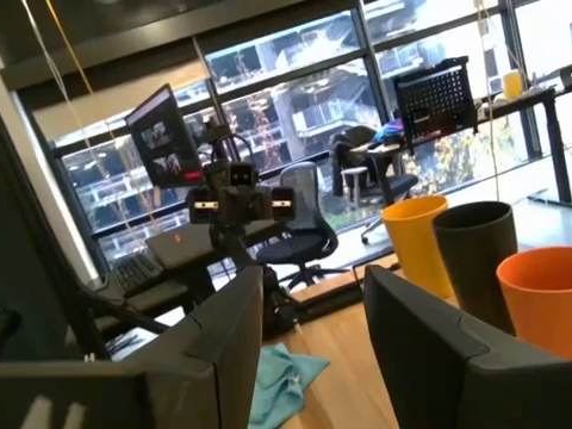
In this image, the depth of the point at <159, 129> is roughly 4.5 feet.
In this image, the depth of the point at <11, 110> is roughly 11.0 feet.
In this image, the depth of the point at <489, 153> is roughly 13.0 feet.
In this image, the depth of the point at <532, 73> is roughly 13.5 feet.
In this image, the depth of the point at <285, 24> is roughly 12.2 feet.
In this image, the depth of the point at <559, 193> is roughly 10.4 feet.
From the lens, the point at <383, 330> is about 0.3 feet away.
